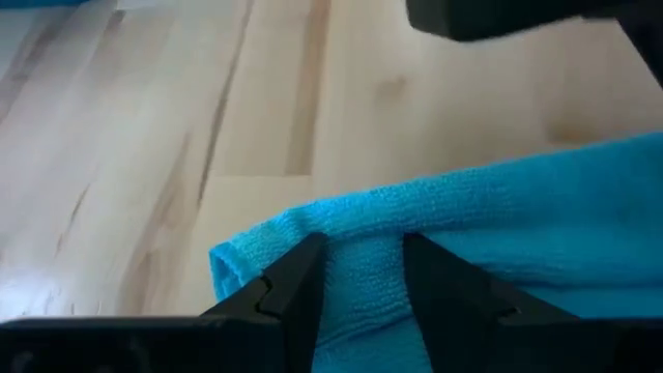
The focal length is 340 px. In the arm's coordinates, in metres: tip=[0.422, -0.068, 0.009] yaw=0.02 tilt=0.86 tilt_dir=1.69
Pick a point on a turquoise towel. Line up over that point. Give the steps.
Turquoise towel: at (551, 218)
Where the gripper would land: (365, 248)
Offset right in the picture ≈ 0.058 m
Offset up in the picture ≈ 0.007 m
Picture right, in the arm's axes = (cos(yaw), sin(yaw)) = (cos(0.02), sin(0.02)) = (1.000, 0.020)
Picture up, in the arm's axes = (-sin(yaw), cos(yaw)) = (-0.020, 1.000)
Move = offset right × picture right + offset up × picture up = 0.058 × (1.000, 0.020) + 0.007 × (-0.020, 1.000) = (0.058, 0.008) m
Target = tip + move = (0.422, -0.068) + (0.058, 0.008) = (0.480, -0.060) m
Length of the move = √(0.058² + 0.008²) = 0.059 m
Lined up before moving (within 0.02 m)? 0.059 ≥ 0.02, so no
